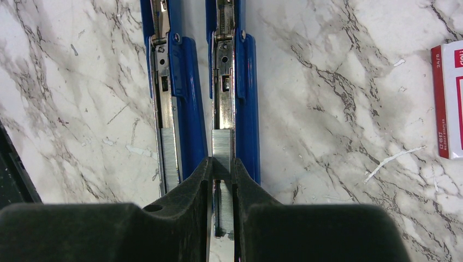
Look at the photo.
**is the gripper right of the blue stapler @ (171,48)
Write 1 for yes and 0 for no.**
1

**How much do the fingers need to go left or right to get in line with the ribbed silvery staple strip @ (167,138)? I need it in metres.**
0.042 left

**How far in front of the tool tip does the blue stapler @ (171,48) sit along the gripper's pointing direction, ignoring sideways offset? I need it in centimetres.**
6.8

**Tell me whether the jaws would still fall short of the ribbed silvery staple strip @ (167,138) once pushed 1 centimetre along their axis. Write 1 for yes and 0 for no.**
1

